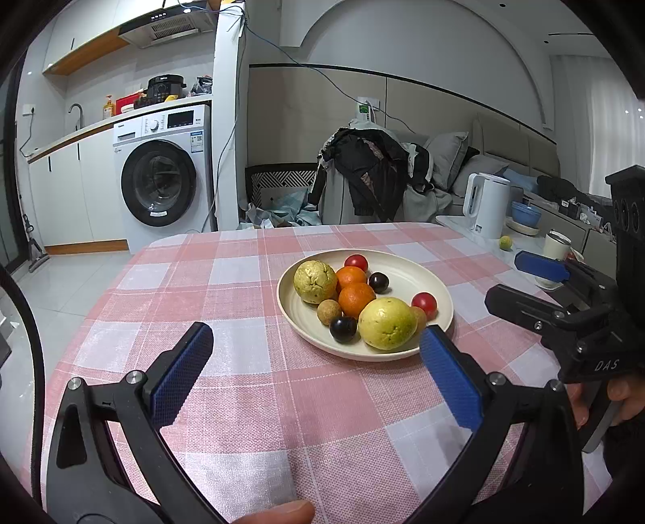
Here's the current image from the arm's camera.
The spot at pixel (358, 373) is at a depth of 193 millimetres.
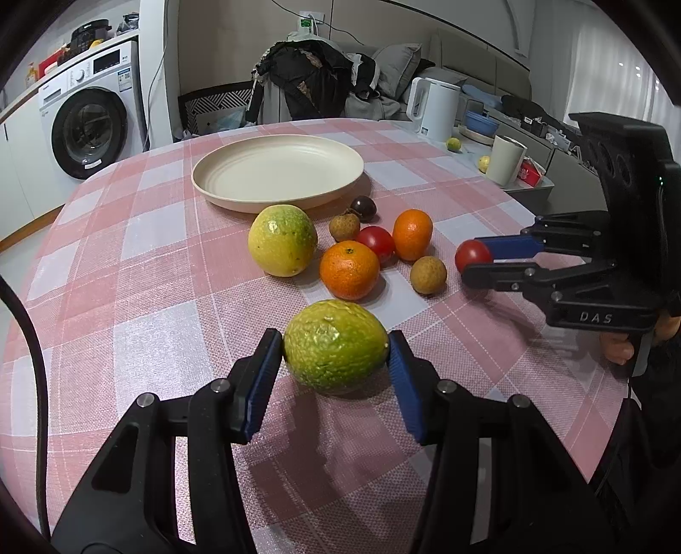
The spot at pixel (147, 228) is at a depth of 218 millimetres.
